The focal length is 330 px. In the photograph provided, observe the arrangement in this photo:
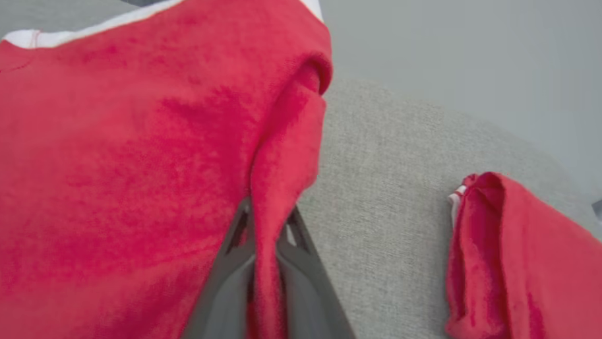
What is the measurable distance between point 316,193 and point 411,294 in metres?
0.07

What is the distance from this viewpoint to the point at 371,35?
52.2 cm

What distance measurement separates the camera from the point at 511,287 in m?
0.16

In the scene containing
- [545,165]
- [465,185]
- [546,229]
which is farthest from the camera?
[545,165]

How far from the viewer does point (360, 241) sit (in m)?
0.18

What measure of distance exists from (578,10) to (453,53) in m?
0.15

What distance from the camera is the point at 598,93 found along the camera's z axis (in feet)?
1.81

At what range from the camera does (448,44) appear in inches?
20.50

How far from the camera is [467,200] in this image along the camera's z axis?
20.2cm

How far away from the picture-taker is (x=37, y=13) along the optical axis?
20.3cm

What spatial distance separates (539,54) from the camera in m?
0.52

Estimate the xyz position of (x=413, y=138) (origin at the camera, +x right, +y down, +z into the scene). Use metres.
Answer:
(0.081, -0.022, 0.253)

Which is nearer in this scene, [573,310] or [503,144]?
[573,310]

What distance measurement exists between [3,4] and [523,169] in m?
0.41

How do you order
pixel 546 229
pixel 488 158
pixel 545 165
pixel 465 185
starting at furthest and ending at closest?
pixel 545 165 → pixel 488 158 → pixel 465 185 → pixel 546 229

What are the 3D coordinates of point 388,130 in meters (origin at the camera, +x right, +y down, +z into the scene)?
(0.062, -0.028, 0.249)

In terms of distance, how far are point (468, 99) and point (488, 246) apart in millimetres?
470

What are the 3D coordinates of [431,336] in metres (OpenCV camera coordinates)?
(0.064, 0.082, 0.167)

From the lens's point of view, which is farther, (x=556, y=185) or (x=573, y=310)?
(x=556, y=185)

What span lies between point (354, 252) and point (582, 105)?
0.59m

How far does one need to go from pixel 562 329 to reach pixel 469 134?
163mm

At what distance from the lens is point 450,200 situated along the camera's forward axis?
0.22m

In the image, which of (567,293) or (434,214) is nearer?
(567,293)
